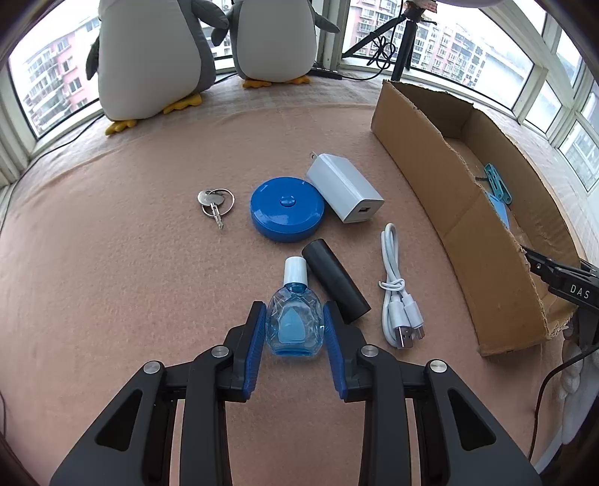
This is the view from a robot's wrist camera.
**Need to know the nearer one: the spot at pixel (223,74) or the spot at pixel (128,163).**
spot at pixel (128,163)

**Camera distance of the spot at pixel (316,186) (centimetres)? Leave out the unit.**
15.2

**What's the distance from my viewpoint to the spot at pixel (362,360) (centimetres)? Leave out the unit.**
7.3

